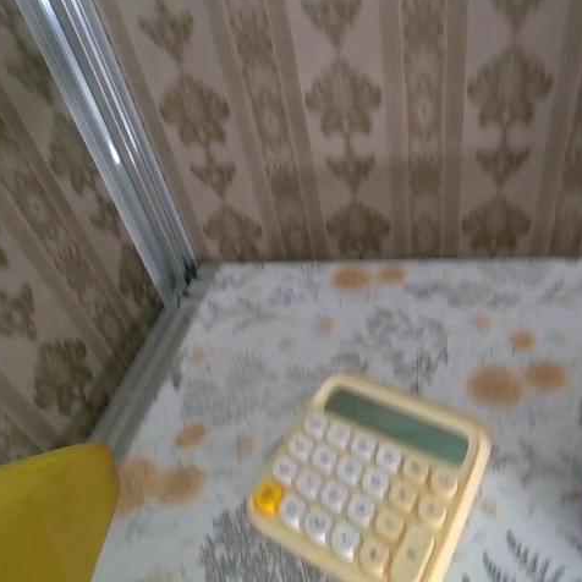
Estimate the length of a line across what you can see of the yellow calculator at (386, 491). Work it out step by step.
True size ≈ 12.7 cm
Opposite edges: (278, 449), (465, 522)
Size in pixels = √((465 − 278)² + (522 − 449)²) = 201 px
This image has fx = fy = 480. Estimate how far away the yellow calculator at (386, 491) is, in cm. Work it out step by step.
Distance = focal length × true size ÷ size in pixels = 480 × 12.7 ÷ 201 = 30.3 cm
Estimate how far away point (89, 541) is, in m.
0.086
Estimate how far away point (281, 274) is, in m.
0.503
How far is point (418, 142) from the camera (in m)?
0.436
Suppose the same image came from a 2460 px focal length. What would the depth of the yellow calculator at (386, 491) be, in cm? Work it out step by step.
Distance = focal length × true size ÷ size in pixels = 2460 × 12.7 ÷ 201 = 155.4 cm
